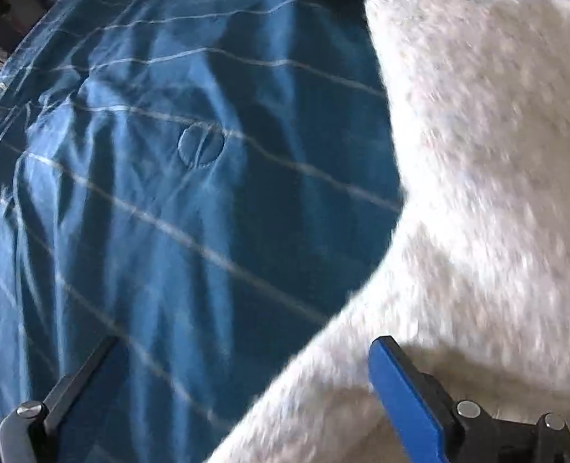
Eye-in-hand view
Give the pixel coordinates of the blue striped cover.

<161, 178>

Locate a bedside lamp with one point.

not visible

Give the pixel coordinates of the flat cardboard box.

flat cardboard box not visible

